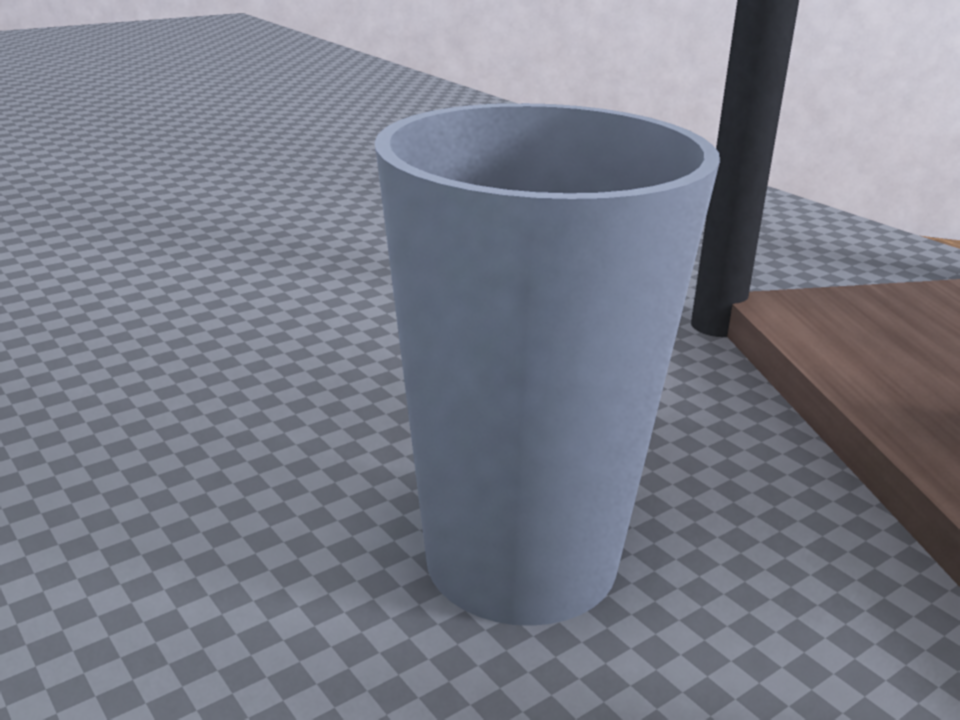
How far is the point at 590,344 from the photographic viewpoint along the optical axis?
0.616 ft

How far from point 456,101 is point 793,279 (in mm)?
350

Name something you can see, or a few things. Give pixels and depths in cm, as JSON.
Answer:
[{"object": "cup", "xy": [536, 335], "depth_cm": 18.5}]

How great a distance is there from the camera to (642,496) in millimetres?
278

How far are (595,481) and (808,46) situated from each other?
272.1 cm

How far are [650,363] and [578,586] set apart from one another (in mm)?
60

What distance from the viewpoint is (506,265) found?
178 mm

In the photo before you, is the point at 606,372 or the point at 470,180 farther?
the point at 470,180

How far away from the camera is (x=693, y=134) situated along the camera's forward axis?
21.0 cm

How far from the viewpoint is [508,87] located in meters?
2.91

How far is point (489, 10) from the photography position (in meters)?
2.83

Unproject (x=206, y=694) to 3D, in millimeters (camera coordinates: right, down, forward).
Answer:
(-59, 72, 209)

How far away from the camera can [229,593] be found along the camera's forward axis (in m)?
0.24

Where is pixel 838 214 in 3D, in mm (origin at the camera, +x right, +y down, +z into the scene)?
(186, -75, 501)

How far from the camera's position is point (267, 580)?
24.2 cm

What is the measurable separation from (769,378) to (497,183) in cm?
15.1

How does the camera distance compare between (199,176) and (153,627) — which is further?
(199,176)

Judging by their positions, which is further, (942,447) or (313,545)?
(942,447)
